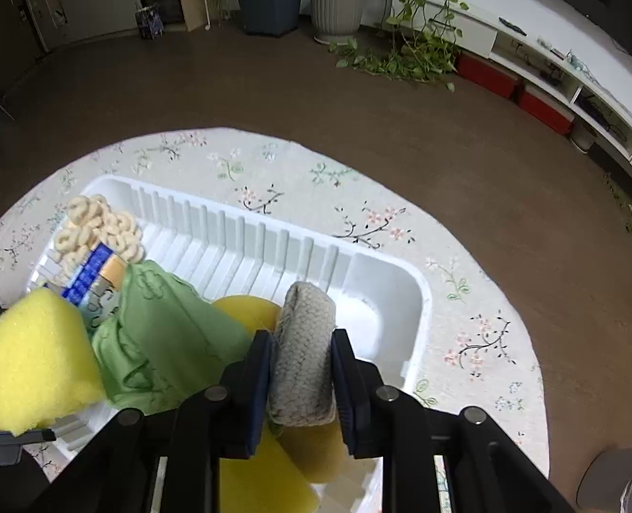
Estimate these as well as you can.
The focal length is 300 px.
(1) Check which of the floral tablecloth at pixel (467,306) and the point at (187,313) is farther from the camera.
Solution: the floral tablecloth at pixel (467,306)
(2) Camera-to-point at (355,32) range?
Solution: about 131.8 centimeters
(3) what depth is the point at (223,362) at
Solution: about 11.3 centimeters
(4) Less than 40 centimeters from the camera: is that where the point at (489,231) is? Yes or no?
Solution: no
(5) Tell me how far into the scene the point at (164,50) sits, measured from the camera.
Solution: about 137.6 centimeters
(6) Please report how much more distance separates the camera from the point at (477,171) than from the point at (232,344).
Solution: about 77.8 centimeters
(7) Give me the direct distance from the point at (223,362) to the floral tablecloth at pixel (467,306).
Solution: about 16.2 centimeters
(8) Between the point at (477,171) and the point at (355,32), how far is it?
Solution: about 111.4 centimeters
